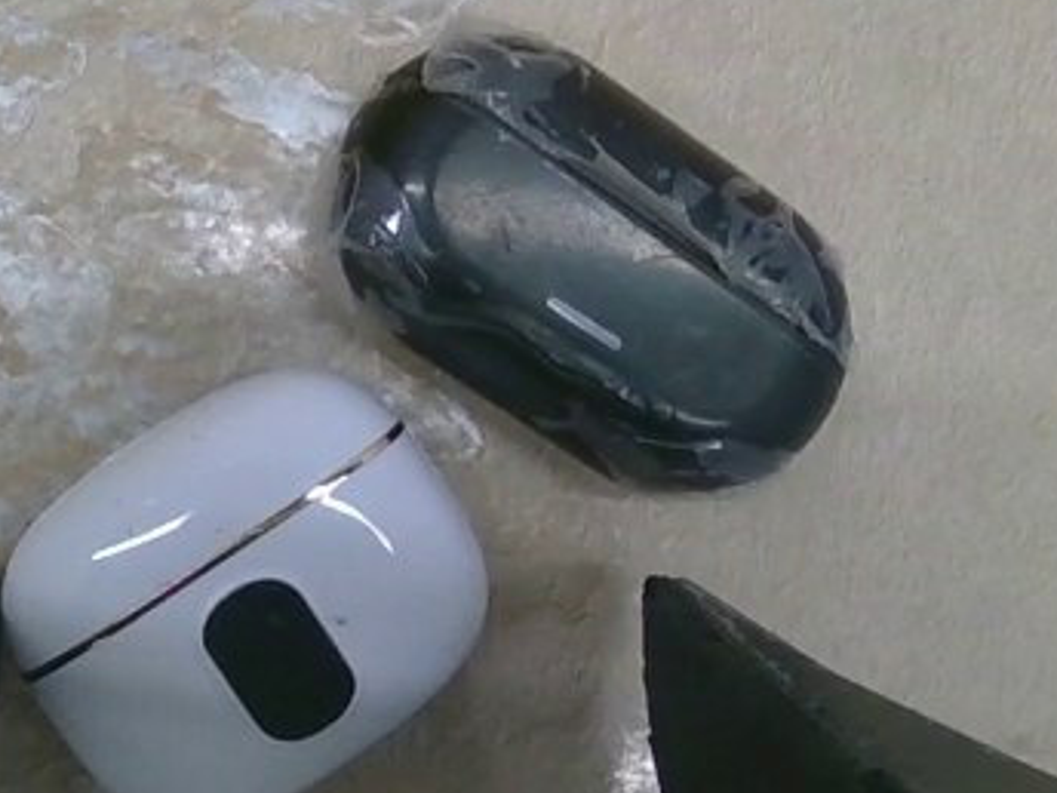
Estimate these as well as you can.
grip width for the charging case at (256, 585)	5.2cm
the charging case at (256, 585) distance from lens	13.2cm
